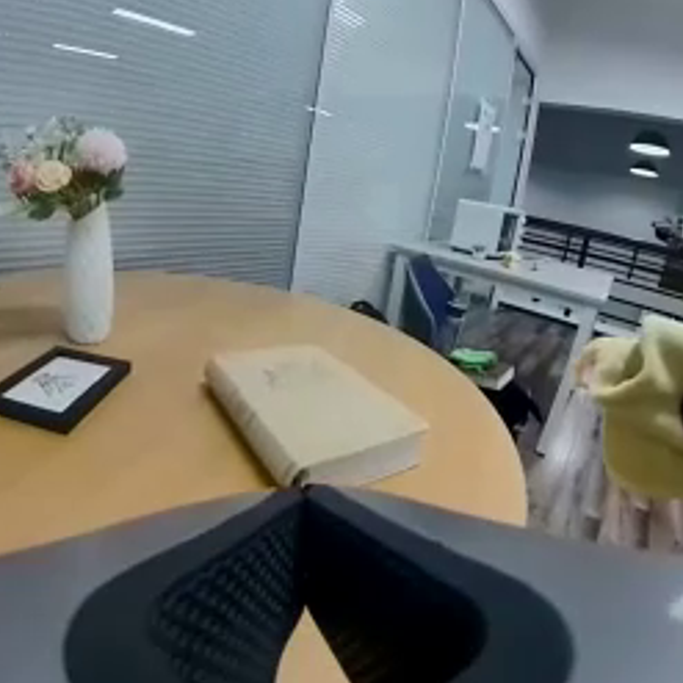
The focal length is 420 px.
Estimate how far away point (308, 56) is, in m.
1.32
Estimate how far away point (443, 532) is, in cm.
8.1
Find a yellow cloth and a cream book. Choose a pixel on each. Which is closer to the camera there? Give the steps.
Yellow cloth: pixel (642, 380), depth ≈ 17.3 cm
Cream book: pixel (311, 418), depth ≈ 38.7 cm
Compare the depths: 17.3 < 38.7
Closer to the camera: yellow cloth
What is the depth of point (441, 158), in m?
2.28
